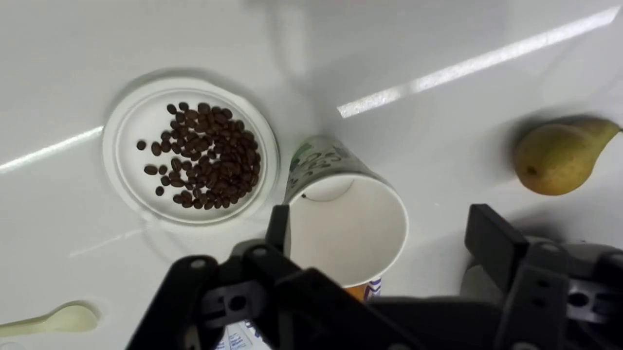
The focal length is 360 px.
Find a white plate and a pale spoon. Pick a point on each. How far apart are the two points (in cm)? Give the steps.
White plate: pixel (146, 122), depth ≈ 30.9 cm
Pale spoon: pixel (72, 318), depth ≈ 38.8 cm
Offset in the image plane ≈ 23.2 cm
Depth offset = 38.8 − 30.9 = 7.9 cm
Straight-line distance = √(offset in the image plane² + depth offset²) = √(23.2² + 7.9²) = 24.5 cm
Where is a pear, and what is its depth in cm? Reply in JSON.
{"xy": [559, 157], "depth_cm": 30.5}
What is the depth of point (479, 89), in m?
0.327
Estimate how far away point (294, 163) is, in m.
0.298
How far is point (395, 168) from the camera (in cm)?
35.3
